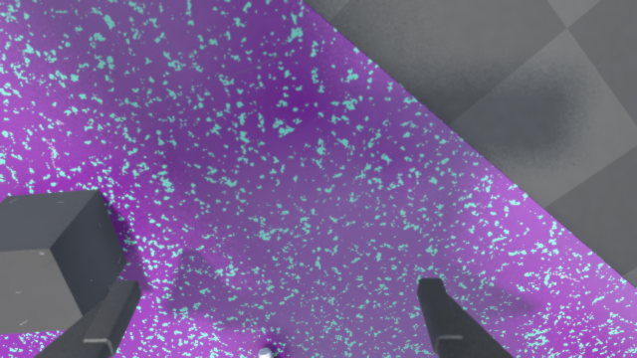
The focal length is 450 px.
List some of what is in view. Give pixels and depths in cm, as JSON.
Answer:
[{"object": "block", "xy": [55, 260], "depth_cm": 12.9}]

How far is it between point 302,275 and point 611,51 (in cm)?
12.8

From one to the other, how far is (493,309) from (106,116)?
0.537 feet

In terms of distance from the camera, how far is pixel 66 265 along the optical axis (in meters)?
0.134

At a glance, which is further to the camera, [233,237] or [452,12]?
[233,237]

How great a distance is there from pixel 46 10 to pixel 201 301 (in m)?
0.116

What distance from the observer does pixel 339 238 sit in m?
0.166

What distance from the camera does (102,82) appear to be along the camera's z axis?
136mm

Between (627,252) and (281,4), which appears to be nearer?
(281,4)

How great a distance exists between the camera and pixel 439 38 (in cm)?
13.2

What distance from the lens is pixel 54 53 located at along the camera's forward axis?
132 millimetres

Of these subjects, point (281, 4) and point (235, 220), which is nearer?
point (281, 4)

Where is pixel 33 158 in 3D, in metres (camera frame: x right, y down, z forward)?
(-0.096, -0.007, 0.149)

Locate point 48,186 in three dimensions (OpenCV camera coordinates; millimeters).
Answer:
(-94, 3, 155)

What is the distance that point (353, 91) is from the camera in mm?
138

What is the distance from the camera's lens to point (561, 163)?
0.153 m

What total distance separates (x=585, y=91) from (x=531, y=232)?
0.175 feet

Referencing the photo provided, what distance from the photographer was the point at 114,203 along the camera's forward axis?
0.158 metres
